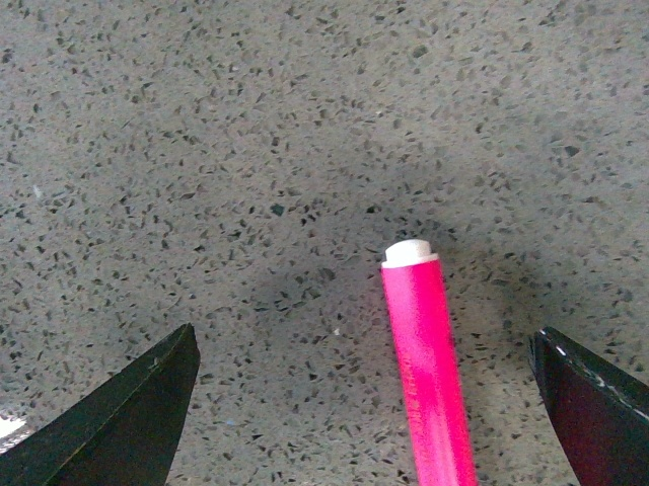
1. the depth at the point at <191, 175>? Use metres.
0.118 meters.
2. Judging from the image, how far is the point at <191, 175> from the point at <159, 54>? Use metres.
0.037 meters.
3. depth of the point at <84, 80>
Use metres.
0.120 meters.
